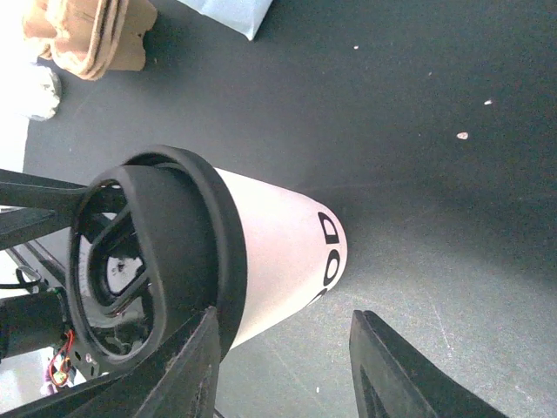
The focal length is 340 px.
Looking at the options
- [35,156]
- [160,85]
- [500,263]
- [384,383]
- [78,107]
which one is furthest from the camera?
[35,156]

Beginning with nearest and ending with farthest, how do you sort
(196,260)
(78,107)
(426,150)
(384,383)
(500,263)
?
(384,383) → (196,260) → (500,263) → (426,150) → (78,107)

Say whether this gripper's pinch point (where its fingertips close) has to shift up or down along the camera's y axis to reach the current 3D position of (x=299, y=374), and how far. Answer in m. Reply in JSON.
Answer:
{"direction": "down", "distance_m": 0.070}

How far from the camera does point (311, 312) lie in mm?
209

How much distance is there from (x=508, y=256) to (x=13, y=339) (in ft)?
1.42

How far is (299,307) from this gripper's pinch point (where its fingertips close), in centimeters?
6.5

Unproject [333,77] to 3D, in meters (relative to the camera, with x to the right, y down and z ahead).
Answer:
(0.035, -0.080, 0.204)

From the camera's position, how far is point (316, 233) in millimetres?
156

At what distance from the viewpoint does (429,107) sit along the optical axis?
0.17 m

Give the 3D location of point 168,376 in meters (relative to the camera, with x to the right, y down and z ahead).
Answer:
(-0.020, 0.032, 0.065)

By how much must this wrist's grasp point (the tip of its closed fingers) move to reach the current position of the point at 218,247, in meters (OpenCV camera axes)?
(-0.020, -0.022, 0.008)

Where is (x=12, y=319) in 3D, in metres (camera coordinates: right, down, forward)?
(-0.269, 0.112, 0.345)

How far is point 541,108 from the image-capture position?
0.14 m

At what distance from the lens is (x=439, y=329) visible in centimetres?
16.5

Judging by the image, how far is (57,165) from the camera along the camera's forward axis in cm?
45.4

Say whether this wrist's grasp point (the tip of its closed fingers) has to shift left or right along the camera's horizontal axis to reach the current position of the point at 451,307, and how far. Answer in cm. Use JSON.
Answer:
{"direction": "right", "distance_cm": 8.2}

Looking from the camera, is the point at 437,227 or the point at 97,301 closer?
the point at 97,301

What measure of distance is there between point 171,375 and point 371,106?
0.17 metres

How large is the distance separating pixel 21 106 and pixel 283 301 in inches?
19.73

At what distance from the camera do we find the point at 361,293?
0.622 ft

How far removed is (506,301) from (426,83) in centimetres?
11.1

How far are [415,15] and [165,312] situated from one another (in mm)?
185

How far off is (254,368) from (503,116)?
0.21 m

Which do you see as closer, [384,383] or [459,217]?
[384,383]

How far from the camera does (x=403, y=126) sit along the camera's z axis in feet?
0.59

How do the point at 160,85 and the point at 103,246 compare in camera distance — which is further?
the point at 160,85

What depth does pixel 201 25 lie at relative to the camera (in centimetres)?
27.9
